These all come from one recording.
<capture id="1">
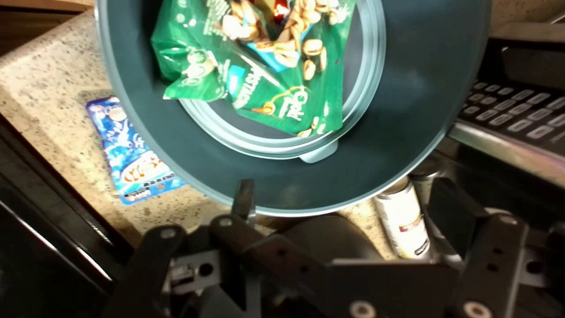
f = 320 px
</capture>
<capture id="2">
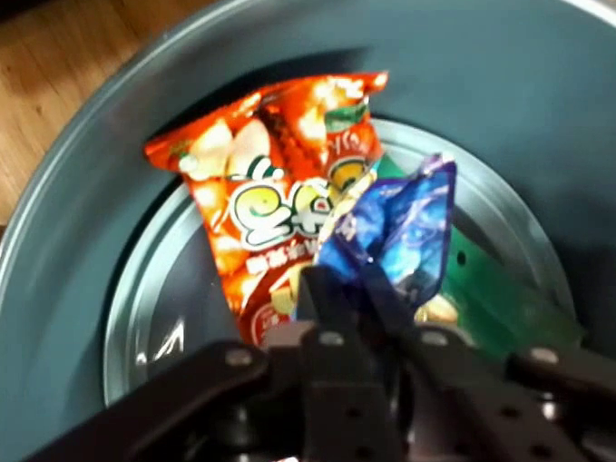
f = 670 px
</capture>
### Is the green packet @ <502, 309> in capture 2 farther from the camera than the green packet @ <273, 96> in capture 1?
yes

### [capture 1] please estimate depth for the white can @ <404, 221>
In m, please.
0.443

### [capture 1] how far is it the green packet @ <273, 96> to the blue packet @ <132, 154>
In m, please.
0.174

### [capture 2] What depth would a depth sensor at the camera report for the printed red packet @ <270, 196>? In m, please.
0.262

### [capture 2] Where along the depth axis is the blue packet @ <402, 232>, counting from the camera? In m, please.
0.182

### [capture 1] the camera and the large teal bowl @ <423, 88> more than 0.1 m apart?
yes

